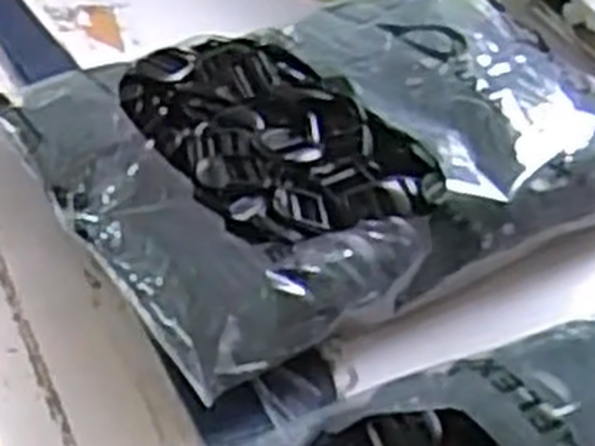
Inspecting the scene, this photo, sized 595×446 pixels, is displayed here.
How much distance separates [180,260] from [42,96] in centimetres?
17.8

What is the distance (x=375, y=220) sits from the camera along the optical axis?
1.793 ft

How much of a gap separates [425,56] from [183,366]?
27.4 cm

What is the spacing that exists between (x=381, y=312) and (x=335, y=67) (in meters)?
0.179

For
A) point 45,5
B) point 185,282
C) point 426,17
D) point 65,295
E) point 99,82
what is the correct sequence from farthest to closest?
point 45,5, point 426,17, point 99,82, point 65,295, point 185,282

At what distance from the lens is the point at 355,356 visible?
0.553 meters

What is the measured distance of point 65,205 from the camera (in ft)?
1.911

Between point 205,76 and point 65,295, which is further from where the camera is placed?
point 205,76

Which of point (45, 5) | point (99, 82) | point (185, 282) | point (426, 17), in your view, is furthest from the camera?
point (45, 5)

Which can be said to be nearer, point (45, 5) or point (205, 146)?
point (205, 146)

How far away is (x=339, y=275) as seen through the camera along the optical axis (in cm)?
52.9

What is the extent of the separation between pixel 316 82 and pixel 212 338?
0.208 meters

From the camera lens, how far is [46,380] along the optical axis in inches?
20.45

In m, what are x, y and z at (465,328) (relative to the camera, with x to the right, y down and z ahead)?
(0.092, 0.058, 0.582)

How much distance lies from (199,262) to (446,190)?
0.474 feet

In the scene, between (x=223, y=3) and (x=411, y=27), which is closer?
(x=411, y=27)

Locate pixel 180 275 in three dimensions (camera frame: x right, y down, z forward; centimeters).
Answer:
(-5.8, 2.6, 51.9)

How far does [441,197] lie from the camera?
0.569m

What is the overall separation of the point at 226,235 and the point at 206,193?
3.0 cm

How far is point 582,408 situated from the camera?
18.31 inches

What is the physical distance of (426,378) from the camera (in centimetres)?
49.9

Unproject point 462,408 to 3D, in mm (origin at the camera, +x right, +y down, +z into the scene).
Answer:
(73, 82, 471)

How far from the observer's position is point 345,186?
56.1 cm
